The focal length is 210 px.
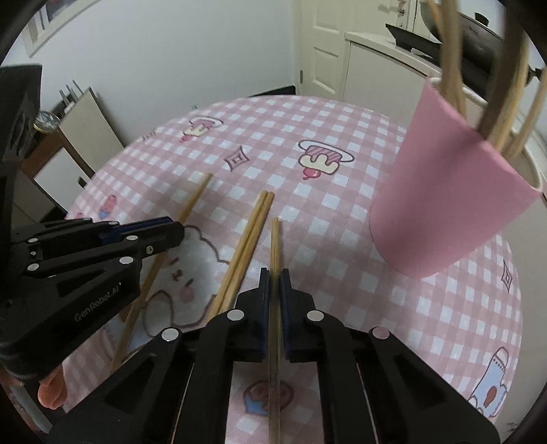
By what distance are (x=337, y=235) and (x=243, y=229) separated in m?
0.07

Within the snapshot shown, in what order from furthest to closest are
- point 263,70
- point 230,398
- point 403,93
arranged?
1. point 263,70
2. point 403,93
3. point 230,398

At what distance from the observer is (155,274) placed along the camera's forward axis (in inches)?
5.55

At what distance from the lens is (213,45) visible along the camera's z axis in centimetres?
94.1

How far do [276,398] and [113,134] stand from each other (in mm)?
1521

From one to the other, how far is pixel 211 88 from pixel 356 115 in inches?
54.29

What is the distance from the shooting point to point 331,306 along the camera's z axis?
0.12 metres

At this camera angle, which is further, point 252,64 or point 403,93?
point 252,64

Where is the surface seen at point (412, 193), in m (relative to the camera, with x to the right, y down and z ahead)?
(0.069, -0.014, 0.087)

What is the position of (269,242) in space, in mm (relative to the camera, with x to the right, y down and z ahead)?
(-2, 14, 148)

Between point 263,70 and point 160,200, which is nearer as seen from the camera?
point 160,200

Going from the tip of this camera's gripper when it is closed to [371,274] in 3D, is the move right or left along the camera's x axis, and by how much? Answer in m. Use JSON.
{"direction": "right", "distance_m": 0.066}

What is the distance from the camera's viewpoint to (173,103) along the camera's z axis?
1163mm

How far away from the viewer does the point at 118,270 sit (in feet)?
0.23

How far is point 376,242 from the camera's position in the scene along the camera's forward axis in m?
0.14

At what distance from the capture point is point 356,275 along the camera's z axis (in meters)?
0.13

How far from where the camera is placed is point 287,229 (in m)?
0.15

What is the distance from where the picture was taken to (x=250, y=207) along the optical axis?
163mm

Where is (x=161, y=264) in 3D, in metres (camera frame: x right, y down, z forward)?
(-0.086, 0.032, 0.145)

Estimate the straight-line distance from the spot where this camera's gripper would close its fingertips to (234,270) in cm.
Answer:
2.8

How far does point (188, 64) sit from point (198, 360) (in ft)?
4.89

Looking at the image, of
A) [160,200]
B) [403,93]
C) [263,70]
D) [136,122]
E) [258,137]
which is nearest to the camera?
[160,200]

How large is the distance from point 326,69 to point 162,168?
130.8 cm

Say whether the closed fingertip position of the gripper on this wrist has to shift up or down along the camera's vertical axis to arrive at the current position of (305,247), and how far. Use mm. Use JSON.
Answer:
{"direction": "up", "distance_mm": 20}

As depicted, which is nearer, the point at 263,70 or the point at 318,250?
the point at 318,250

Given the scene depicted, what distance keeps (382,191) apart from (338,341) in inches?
4.06

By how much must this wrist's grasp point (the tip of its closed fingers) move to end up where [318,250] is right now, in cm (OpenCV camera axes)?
(3.0, -1.7, 1.2)
